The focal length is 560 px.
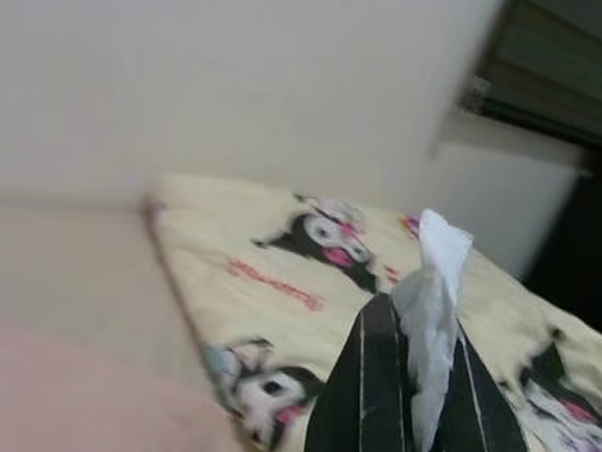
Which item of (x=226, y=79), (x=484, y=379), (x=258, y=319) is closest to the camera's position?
(x=484, y=379)

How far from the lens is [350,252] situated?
91.7cm

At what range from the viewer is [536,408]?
66.1cm

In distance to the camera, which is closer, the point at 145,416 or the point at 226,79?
the point at 145,416

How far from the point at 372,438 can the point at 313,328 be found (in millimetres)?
646

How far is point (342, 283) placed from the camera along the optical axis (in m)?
0.837

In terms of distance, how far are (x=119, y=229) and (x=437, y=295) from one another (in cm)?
80.6

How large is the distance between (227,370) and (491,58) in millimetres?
799

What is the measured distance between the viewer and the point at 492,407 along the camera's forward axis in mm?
73

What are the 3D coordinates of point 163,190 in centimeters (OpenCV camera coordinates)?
(-20.5, -5.3, 86.2)

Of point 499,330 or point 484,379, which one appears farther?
point 499,330

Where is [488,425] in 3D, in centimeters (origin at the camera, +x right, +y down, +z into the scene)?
(2.4, 2.6, 7.1)

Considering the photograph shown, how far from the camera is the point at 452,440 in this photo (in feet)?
0.230

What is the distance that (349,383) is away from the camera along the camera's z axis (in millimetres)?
78

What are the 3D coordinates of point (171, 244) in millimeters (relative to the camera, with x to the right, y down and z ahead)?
(-175, 25, 783)

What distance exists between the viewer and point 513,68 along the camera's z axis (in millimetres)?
1097

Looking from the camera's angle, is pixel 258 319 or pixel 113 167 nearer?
pixel 258 319

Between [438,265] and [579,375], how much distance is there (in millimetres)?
787

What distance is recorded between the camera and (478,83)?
106.6 cm

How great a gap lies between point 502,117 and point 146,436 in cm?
97.5

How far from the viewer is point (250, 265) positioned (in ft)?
2.571

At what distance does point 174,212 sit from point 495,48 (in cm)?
68.4

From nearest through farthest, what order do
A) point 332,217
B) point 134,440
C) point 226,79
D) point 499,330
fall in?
1. point 134,440
2. point 499,330
3. point 226,79
4. point 332,217
